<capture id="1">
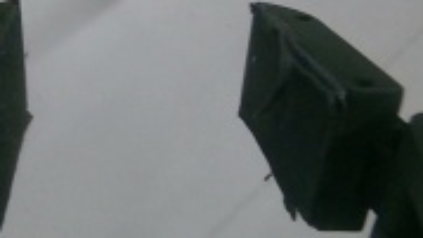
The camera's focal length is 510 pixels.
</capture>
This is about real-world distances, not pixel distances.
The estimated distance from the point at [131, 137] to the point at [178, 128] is 1.9 centimetres.
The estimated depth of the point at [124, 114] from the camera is 20.6 centimetres.
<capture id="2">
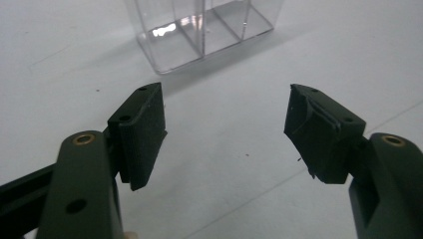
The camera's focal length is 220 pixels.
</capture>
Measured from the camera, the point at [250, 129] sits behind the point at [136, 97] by 6.8 centimetres.
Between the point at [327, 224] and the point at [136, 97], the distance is 13.4 centimetres.
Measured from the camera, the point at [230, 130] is 16.0 centimetres away.
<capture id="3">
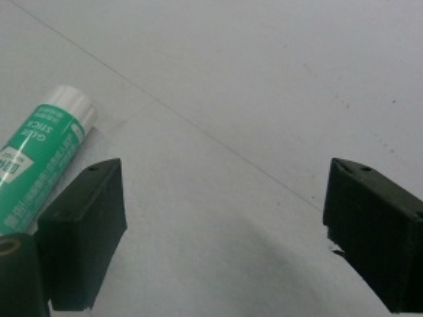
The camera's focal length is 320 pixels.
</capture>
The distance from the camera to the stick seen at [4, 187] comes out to 10.9 centimetres.
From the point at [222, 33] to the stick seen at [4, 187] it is 17.0 centimetres.
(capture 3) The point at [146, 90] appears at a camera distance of 18.1 centimetres.
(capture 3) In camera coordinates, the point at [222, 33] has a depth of 22.2 centimetres.
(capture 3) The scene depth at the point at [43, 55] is 19.4 centimetres.
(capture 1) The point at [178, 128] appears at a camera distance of 20.7 centimetres.
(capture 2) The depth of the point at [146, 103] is 8.9 centimetres.
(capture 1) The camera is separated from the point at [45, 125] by 19.7 centimetres.
